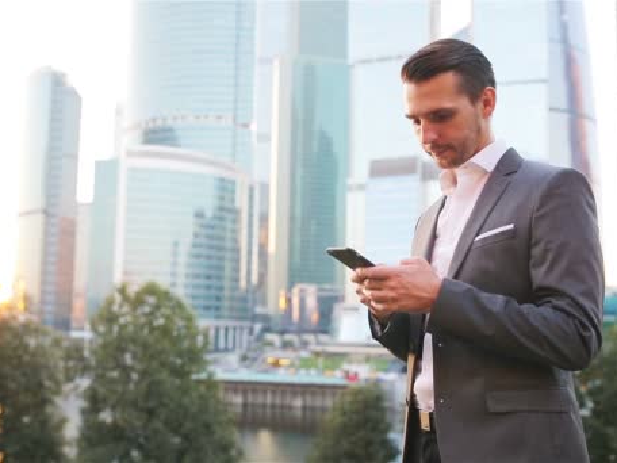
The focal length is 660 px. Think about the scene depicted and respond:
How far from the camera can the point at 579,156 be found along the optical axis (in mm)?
29628

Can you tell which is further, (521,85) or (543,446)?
(521,85)

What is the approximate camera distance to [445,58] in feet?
3.48

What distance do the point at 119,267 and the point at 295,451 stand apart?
47.2 metres

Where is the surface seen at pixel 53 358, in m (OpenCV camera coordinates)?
(-5.01, 2.48, 12.81)

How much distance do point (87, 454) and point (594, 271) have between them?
39.9 ft

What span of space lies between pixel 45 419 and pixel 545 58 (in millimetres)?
39112

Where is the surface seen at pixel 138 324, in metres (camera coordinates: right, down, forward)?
(-3.48, 1.90, 13.44)

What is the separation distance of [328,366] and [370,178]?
69.3ft

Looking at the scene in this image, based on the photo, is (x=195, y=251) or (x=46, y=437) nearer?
(x=46, y=437)

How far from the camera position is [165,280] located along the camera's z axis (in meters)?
63.1

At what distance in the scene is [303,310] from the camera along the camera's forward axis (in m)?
75.4

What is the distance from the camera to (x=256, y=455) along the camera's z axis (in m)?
19.4

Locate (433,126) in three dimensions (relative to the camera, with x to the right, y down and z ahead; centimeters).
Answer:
(20, -17, 108)

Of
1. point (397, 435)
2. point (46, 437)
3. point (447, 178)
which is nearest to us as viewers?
point (447, 178)

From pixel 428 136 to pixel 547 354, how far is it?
0.39 m

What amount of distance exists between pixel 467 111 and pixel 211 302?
64954 millimetres

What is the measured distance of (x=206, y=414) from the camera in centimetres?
1252

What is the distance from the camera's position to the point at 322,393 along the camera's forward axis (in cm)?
3742

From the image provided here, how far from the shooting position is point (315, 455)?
12.5m

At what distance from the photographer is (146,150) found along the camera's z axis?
64350 millimetres

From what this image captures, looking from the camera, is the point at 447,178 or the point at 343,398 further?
the point at 343,398

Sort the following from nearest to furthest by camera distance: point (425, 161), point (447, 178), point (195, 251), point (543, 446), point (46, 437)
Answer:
point (543, 446), point (447, 178), point (46, 437), point (425, 161), point (195, 251)
